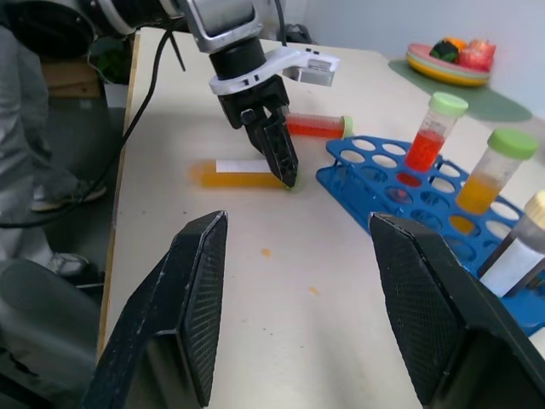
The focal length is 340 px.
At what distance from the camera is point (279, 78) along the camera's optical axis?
0.996 ft

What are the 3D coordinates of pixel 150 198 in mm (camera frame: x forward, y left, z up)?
(314, 112, 5)

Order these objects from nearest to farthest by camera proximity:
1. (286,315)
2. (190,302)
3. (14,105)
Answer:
(190,302) → (286,315) → (14,105)

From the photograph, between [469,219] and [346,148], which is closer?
[469,219]

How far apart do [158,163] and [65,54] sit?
12.5 centimetres

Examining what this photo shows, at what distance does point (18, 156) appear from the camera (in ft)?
2.90

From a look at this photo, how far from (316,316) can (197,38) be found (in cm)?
23.2

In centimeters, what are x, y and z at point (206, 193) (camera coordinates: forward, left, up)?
(32.9, 6.1, 0.9)

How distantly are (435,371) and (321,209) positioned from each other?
27.8cm

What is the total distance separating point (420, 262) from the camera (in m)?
0.07

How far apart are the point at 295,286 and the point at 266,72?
0.18 m

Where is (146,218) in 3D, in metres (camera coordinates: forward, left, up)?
(0.294, 0.108, -0.013)

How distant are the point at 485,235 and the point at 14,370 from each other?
481 mm

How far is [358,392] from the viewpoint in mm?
208

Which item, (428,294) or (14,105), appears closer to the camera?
(428,294)

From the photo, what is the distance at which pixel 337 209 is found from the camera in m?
0.35

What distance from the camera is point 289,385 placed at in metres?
0.20

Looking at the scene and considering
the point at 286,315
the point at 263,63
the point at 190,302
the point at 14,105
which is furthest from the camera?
the point at 14,105

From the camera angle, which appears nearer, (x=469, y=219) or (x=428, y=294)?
(x=428, y=294)

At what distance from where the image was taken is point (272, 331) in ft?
0.76

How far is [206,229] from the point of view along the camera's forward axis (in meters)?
0.08

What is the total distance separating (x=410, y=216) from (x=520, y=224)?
90 millimetres

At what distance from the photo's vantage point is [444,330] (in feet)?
0.20
